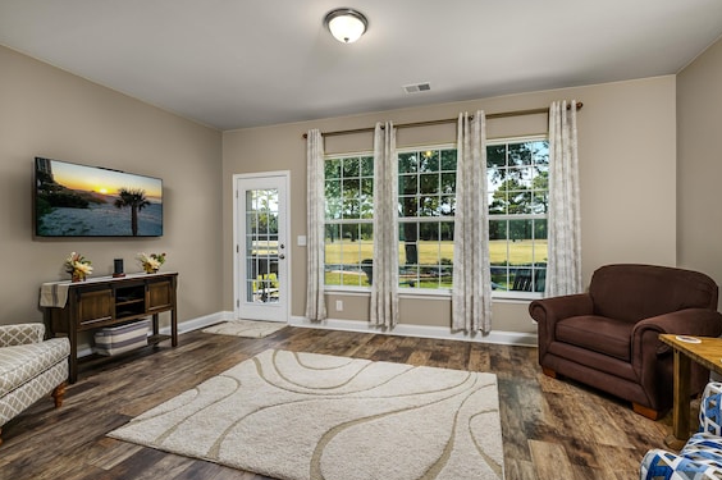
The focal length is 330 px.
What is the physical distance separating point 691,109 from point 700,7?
111 centimetres

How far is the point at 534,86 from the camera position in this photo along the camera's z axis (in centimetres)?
354

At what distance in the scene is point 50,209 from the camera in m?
3.17

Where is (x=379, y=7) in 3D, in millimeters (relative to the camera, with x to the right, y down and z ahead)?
(139, -1654, 2345)

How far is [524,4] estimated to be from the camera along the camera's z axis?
7.46 ft

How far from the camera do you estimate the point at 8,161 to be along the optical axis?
3.00m

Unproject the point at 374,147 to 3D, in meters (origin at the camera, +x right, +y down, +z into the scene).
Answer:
(0.19, -1.19, 4.29)

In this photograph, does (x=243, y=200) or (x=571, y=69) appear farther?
(x=243, y=200)

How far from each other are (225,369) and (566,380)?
120 inches

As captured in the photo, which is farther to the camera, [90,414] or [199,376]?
[199,376]

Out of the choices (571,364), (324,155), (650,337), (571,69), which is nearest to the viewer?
(650,337)

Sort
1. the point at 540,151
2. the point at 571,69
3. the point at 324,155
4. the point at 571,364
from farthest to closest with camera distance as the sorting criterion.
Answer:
the point at 324,155
the point at 540,151
the point at 571,69
the point at 571,364

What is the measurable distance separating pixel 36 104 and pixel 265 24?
2.31 m

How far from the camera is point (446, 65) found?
3.15m

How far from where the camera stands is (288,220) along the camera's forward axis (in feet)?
15.8

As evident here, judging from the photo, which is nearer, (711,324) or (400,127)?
(711,324)

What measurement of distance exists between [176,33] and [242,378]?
2885 mm

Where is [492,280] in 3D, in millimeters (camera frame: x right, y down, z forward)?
(1600, 494, 3955)

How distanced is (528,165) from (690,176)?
145 centimetres

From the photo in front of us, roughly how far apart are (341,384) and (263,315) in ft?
8.37

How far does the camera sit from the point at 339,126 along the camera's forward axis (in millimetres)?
4562

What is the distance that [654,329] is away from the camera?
2114 millimetres

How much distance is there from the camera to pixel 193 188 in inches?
188
